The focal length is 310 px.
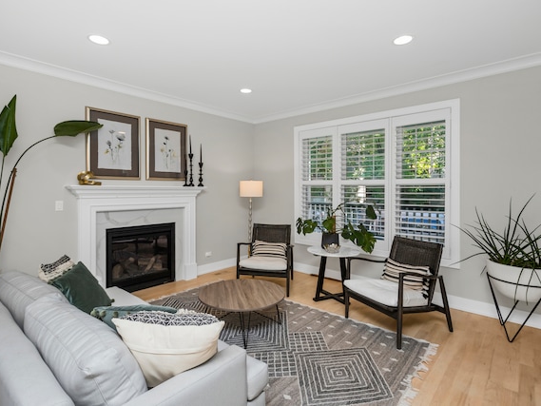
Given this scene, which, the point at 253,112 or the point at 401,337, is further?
the point at 253,112

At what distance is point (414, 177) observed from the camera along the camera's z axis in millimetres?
3789

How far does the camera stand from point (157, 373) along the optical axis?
126cm

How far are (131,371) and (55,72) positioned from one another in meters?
3.42

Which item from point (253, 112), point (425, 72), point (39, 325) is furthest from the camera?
point (253, 112)

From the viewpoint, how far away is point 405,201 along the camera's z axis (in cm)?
388

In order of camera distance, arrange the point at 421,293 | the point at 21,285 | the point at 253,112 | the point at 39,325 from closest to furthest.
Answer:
the point at 39,325 < the point at 21,285 < the point at 421,293 < the point at 253,112

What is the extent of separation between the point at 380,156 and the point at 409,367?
2573 mm

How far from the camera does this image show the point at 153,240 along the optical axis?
14.1 ft

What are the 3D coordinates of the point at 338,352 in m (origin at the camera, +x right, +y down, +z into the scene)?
(0.55, 1.23, 2.54)

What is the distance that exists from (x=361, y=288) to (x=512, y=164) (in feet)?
6.54

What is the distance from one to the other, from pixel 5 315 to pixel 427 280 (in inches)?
124

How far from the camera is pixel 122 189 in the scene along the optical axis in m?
3.76

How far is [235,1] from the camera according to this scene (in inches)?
83.4

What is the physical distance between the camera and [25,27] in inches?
95.8

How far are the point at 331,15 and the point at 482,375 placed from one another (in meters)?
2.85

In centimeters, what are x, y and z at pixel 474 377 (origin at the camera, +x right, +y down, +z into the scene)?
(146, 125, 222)

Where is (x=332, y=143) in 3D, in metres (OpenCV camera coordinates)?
(0.91, -0.88, 4.55)

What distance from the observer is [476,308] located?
3.37 meters

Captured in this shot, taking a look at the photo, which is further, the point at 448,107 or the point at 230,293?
the point at 448,107

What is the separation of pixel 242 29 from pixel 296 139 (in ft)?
8.42

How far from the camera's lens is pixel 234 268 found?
5.15 metres

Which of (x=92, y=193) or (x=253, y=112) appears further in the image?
(x=253, y=112)
